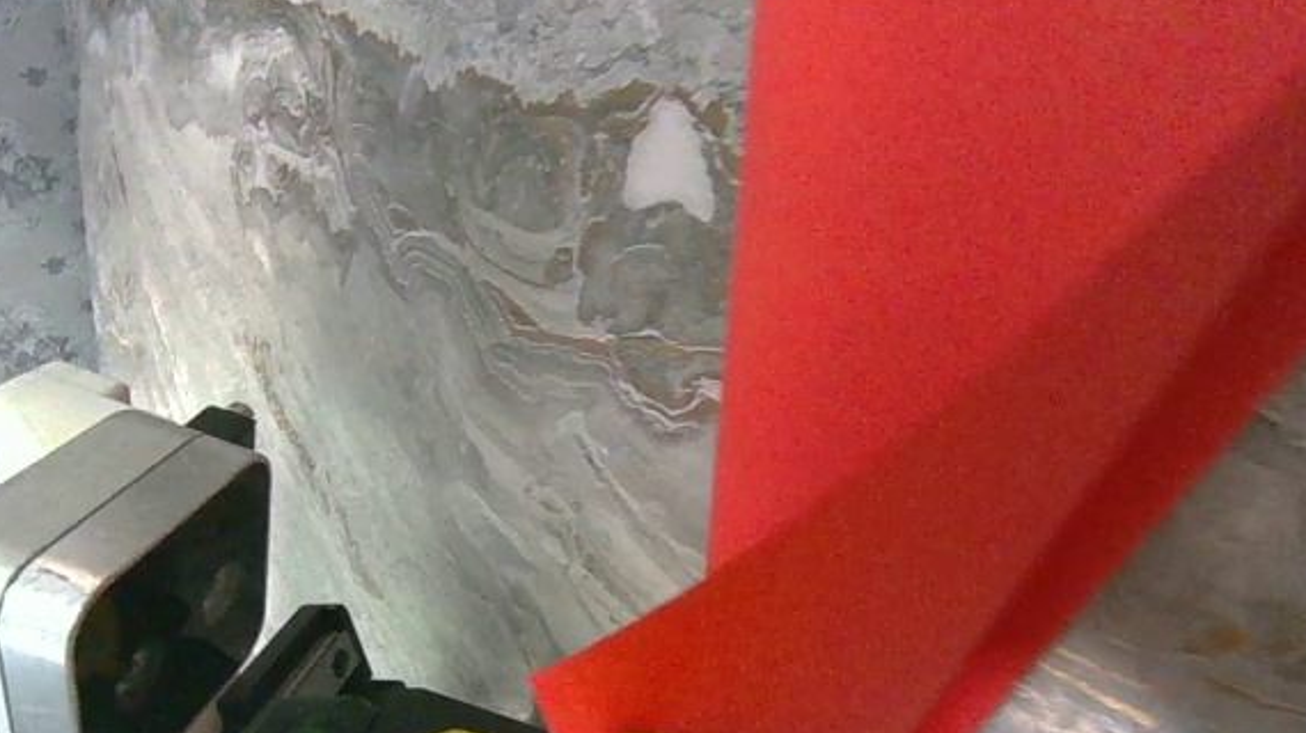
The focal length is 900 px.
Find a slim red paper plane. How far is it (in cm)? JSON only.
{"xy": [1039, 218], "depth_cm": 9.5}
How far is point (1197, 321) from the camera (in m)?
0.085
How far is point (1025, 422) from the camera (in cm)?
9.8
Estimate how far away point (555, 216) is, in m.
0.167
